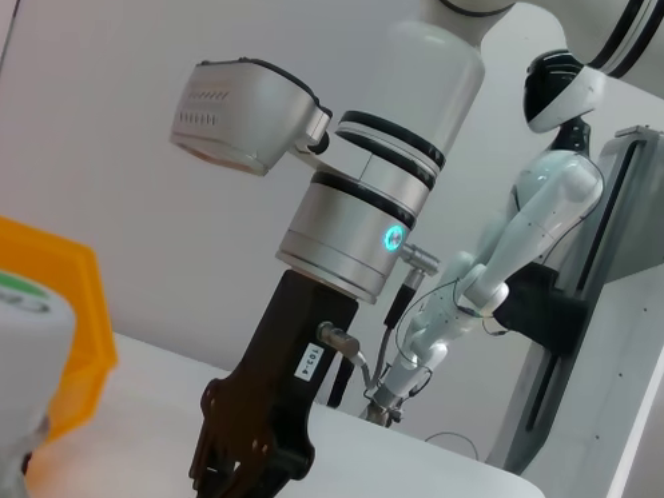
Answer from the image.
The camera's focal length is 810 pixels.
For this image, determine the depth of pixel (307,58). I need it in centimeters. about 76.8 centimeters
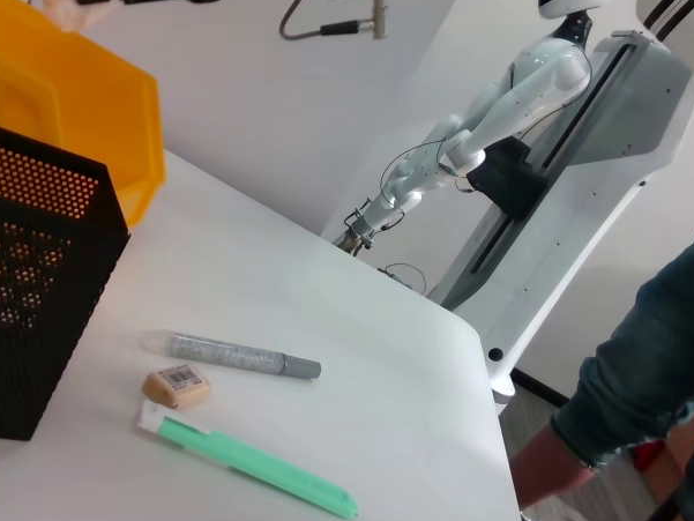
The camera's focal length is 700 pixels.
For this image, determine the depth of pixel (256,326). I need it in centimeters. about 51.3 centimeters
